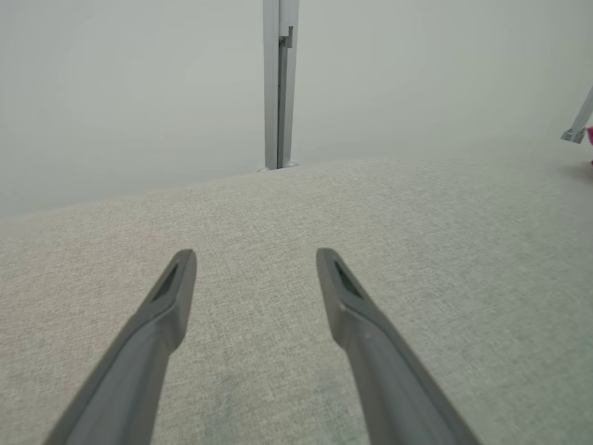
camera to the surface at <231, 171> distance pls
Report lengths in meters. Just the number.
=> 0.653
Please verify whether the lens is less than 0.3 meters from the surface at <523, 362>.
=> Yes.
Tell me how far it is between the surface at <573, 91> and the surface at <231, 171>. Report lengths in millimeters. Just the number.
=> 1009
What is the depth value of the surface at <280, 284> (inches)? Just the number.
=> 7.8
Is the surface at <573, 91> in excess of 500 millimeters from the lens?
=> Yes.
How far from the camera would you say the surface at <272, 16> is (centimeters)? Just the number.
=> 54.0
